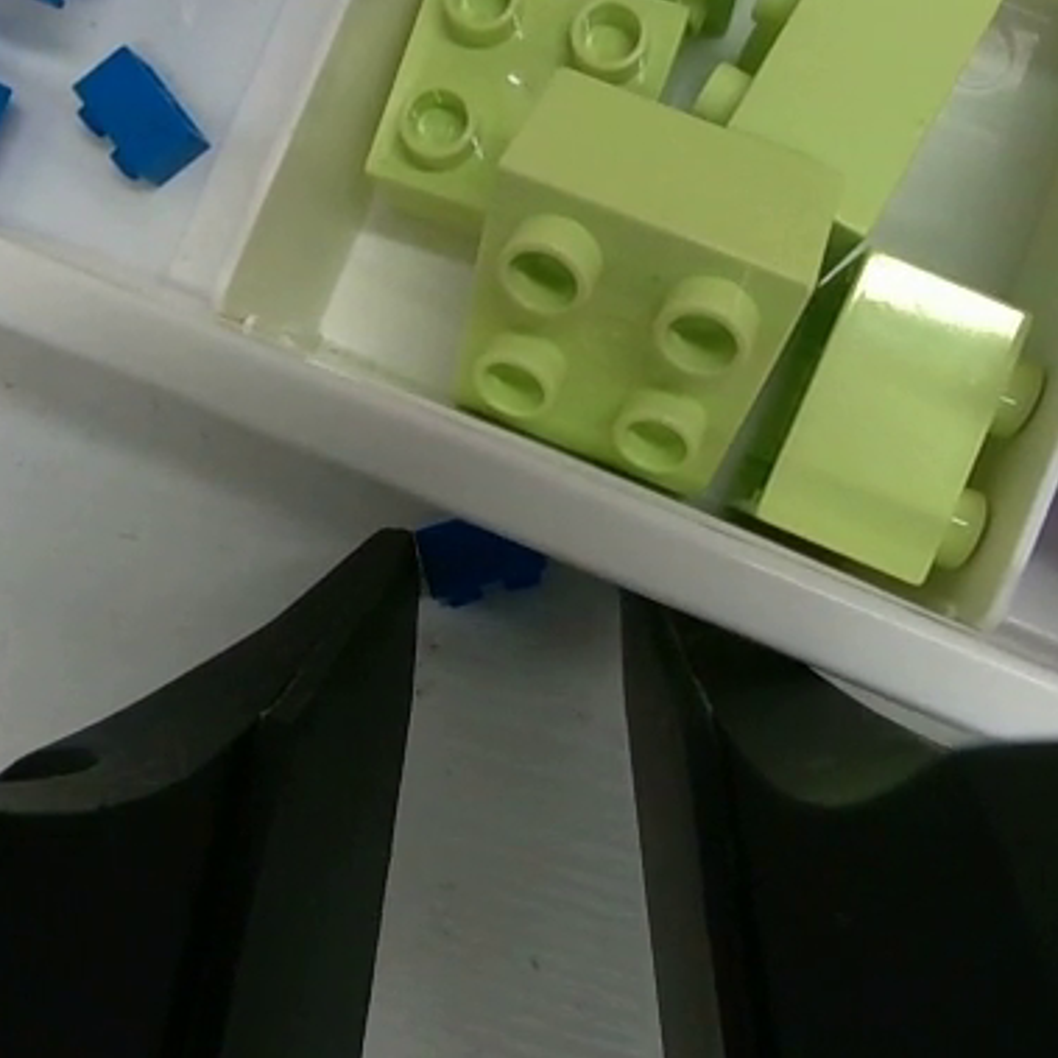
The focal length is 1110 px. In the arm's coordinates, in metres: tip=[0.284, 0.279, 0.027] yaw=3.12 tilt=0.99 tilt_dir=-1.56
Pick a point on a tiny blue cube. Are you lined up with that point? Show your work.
Tiny blue cube: pixel (475, 559)
Spot straight below the gripper: (516, 549)
Error right in the image ~ -0.005 m
Error up in the image ~ -0.001 m
Image right, in the arm's axes = (cos(yaw), sin(yaw)) = (cos(3.12), sin(3.12)) = (-1.000, 0.022)
Image up, in the arm's axes = (-sin(yaw), cos(yaw)) = (-0.022, -1.000)
Move = error right * image right + error up * image up = -0.005 * (-1.000, 0.022) + (-0.001) * (-0.022, -1.000) = (0.005, 0.001) m
Goal = tip + move = (0.284, 0.279) + (0.005, 0.001) = (0.289, 0.280) m
Distance to move = sqrt(0.005**2 + 0.001**2) = 0.005 m
Lined up (within 0.02 m)? 0.005 < 0.02, so yes
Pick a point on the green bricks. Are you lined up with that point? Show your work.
Green bricks: pixel (635, 288)
Spot straight below the gripper: (516, 549)
Error right in the image ~ 0.015 m
Error up in the image ~ 0.025 m
Image right, in the arm's axes = (cos(yaw), sin(yaw)) = (cos(3.12), sin(3.12)) = (-1.000, 0.022)
Image up, in the arm's axes = (-sin(yaw), cos(yaw)) = (-0.022, -1.000)
Move = error right * image right + error up * image up = 0.015 * (-1.000, 0.022) + 0.025 * (-0.022, -1.000) = (-0.016, -0.025) m
Goal = tip + move = (0.284, 0.279) + (-0.016, -0.025) = (0.268, 0.254) m
Distance to move = sqrt((-0.016)**2 + (-0.025)**2) = 0.030 m
Lined up (within 0.02 m)? 0.030 >= 0.02, so no
